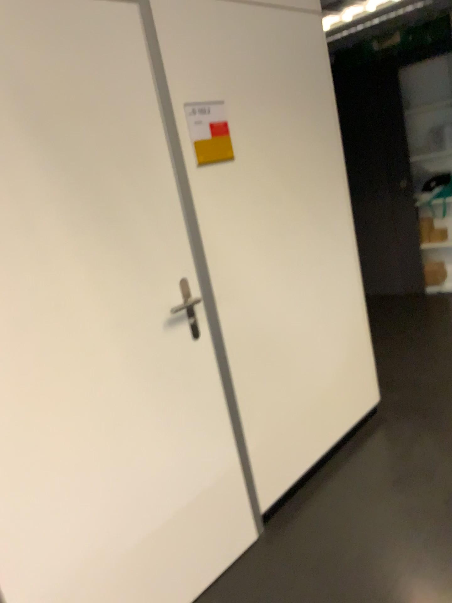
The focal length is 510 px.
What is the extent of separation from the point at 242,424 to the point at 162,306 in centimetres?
63

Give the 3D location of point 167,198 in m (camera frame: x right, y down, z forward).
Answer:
(-0.21, -0.35, 1.75)

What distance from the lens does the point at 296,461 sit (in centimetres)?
232

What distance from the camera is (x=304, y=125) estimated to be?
2.34 meters

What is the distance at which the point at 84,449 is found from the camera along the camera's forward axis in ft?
5.01

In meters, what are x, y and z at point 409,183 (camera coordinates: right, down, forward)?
(1.65, -1.04, 4.58)

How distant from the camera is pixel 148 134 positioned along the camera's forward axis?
1.69 metres

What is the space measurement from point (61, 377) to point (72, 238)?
16.0 inches

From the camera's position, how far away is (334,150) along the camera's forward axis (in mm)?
2537

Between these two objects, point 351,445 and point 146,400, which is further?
point 351,445

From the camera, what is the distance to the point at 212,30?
1906 mm

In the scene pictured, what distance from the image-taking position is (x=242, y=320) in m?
2.04

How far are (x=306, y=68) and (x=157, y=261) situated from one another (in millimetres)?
1278

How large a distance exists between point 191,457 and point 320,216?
1.28 m

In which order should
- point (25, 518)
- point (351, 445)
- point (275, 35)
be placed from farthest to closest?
point (351, 445)
point (275, 35)
point (25, 518)

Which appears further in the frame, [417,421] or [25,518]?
[417,421]

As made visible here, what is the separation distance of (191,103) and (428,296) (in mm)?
3547

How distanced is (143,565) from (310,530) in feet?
2.41

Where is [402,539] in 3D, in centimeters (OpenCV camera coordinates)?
(67, 91, 193)

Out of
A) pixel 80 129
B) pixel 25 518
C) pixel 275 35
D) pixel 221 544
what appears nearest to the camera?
pixel 25 518

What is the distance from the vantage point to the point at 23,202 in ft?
4.56

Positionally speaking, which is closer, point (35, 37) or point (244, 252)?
point (35, 37)

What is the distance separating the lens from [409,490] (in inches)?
86.3
